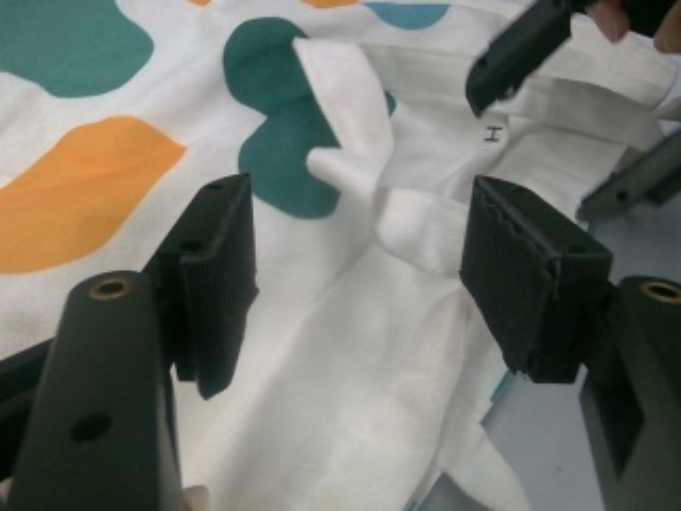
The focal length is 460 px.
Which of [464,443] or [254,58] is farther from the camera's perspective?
[254,58]

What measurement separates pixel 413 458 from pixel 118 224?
0.411 feet

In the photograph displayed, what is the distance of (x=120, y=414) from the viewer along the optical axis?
0.178 ft

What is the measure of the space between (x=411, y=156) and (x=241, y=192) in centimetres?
13.8

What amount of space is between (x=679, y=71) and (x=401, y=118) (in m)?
0.248

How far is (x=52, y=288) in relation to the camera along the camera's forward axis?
14.0 cm

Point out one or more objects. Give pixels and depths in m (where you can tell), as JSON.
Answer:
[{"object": "crumpled cloth", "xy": [347, 352], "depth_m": 0.167}, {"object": "folded strap", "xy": [347, 118]}]

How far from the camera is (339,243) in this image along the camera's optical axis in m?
0.194

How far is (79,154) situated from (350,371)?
0.145 m

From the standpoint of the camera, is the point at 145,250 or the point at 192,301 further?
the point at 145,250

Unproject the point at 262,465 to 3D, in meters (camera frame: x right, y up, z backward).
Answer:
(-0.023, -0.061, -0.133)

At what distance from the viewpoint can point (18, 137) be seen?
0.190 metres

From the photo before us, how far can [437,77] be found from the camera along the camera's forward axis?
23.0 cm

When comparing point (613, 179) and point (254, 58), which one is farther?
point (254, 58)

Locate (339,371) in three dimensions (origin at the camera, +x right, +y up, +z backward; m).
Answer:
(0.000, -0.040, -0.160)

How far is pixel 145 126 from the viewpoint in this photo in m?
0.201

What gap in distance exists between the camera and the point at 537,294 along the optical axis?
83 mm

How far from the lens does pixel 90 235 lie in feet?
0.499
